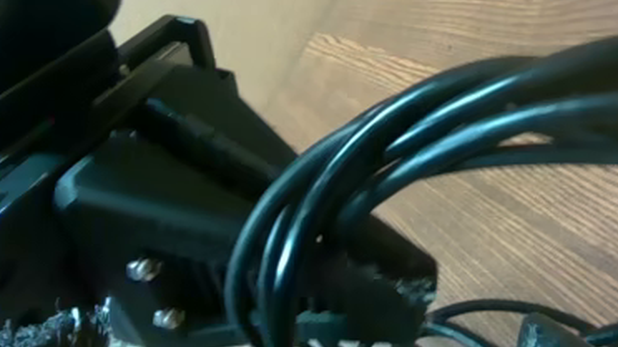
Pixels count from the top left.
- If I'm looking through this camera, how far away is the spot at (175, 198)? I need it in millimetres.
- approx. 112 millimetres
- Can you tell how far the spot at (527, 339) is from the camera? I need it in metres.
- approx. 0.091 metres
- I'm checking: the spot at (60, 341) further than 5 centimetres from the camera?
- yes
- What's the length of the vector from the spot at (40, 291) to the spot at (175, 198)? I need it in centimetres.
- approx. 3.7 centimetres
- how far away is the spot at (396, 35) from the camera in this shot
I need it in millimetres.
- approx. 634 millimetres
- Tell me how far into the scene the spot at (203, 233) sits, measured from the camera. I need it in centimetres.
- approx. 11.1 centimetres
